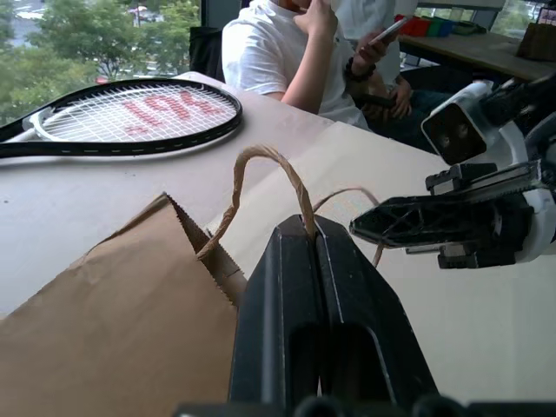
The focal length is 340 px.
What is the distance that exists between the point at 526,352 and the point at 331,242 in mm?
321

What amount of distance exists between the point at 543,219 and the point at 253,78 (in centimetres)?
69.6

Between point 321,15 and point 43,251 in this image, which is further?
point 321,15

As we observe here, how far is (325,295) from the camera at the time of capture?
0.212ft

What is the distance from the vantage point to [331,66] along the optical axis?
0.852 m

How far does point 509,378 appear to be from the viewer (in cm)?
27.2

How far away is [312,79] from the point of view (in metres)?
0.749

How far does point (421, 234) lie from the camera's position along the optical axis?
18.6 cm

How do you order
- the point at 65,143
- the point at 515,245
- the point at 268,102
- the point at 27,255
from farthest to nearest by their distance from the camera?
the point at 268,102, the point at 65,143, the point at 27,255, the point at 515,245

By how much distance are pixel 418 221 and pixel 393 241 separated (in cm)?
1.7

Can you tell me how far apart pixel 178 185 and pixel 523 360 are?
15.11 inches

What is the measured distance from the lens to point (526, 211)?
0.585ft

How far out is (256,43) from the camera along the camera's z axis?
0.791 metres

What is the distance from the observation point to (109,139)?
441 millimetres

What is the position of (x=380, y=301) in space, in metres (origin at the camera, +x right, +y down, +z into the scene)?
(0.020, 0.018, 0.065)

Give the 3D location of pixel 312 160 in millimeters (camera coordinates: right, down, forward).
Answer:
(52, -72, 506)

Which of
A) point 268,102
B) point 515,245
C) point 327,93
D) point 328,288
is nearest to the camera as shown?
point 328,288

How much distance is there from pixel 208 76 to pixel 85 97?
366 mm

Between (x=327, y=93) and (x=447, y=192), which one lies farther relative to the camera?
(x=327, y=93)

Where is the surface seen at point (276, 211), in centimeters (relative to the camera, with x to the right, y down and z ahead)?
(-0.1, 0.3, 40.0)

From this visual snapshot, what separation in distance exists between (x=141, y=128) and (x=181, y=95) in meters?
0.137

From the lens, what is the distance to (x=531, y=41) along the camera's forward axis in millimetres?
1095

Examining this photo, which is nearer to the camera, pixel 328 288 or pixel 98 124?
pixel 328 288
